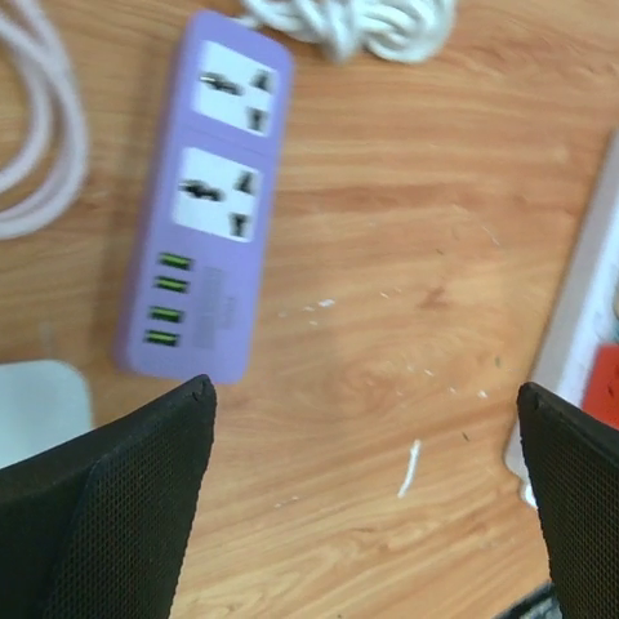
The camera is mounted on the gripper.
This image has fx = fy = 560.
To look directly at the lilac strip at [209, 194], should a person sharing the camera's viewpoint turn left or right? left
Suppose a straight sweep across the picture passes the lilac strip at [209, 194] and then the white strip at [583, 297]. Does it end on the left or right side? right
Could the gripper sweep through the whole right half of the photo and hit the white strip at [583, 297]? yes
